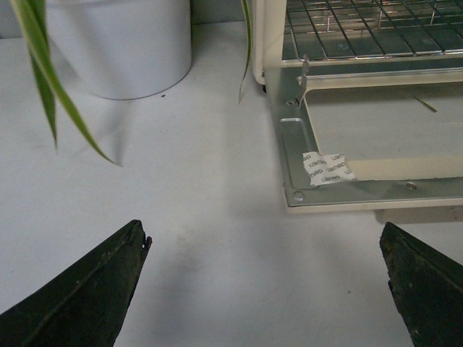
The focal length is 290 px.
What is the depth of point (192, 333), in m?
0.172
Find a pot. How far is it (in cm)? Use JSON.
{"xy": [122, 43], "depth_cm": 27.3}
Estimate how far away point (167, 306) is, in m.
0.183
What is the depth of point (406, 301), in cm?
8.5
